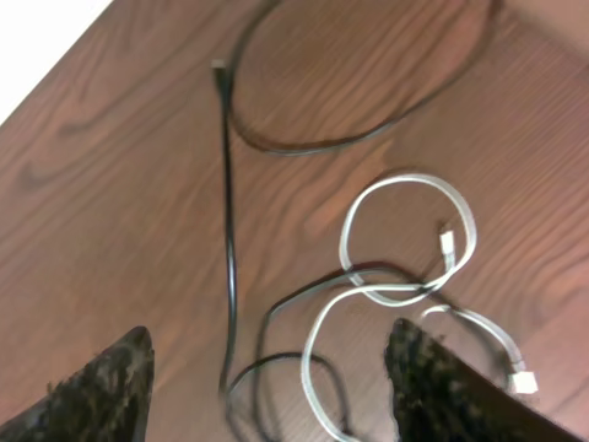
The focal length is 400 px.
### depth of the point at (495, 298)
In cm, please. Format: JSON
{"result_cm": 34.6}

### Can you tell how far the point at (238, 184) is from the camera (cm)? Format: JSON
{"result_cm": 39.0}

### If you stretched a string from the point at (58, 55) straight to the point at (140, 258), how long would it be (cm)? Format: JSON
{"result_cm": 25.6}

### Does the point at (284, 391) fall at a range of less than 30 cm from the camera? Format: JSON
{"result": false}

